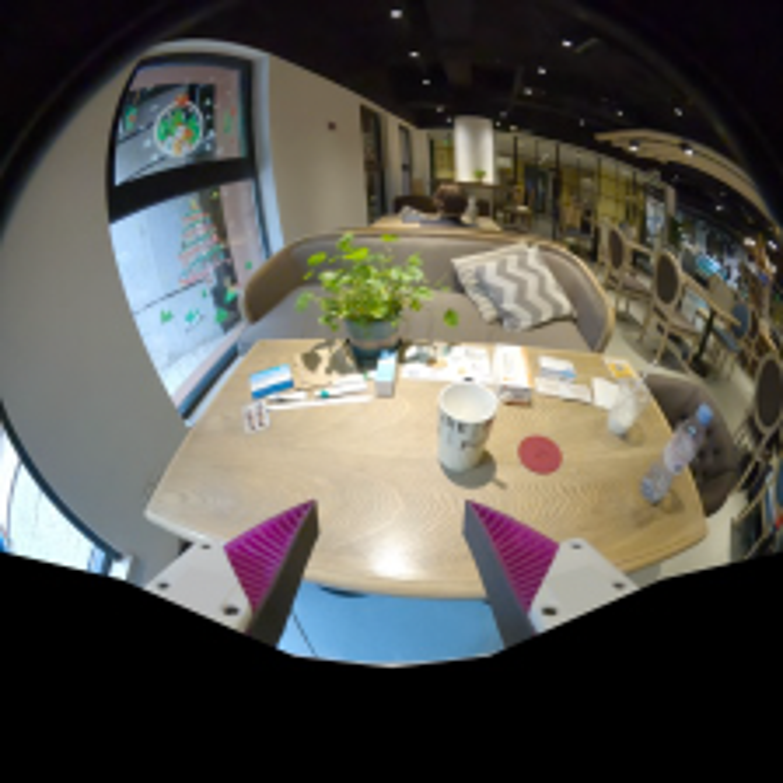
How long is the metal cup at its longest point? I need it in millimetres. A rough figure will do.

147 mm

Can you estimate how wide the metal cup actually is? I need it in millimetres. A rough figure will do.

78 mm

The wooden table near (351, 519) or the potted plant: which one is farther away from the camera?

the potted plant

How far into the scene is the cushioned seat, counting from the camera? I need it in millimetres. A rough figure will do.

1298 mm

